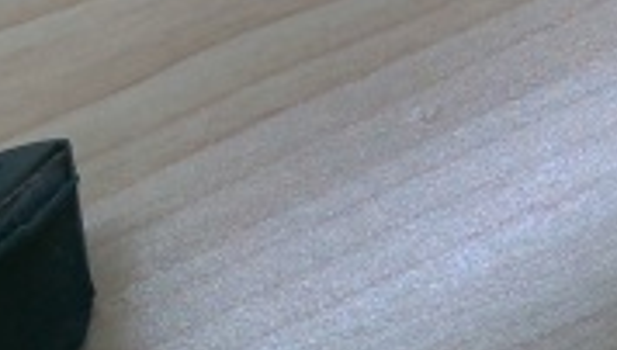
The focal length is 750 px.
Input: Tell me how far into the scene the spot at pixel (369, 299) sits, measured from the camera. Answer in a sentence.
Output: In camera coordinates, the spot at pixel (369, 299) has a depth of 10.4 centimeters.
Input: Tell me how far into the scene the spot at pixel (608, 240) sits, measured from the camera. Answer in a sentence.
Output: In camera coordinates, the spot at pixel (608, 240) has a depth of 10.6 centimeters.
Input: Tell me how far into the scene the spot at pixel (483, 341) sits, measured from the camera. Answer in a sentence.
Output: In camera coordinates, the spot at pixel (483, 341) has a depth of 10.1 centimeters.
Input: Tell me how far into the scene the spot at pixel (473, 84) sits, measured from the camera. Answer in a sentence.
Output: In camera coordinates, the spot at pixel (473, 84) has a depth of 11.7 centimeters.
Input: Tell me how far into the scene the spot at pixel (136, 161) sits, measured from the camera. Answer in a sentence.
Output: In camera coordinates, the spot at pixel (136, 161) has a depth of 11.4 centimeters.
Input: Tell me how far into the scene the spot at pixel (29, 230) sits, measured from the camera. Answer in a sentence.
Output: In camera coordinates, the spot at pixel (29, 230) has a depth of 8.1 centimeters.
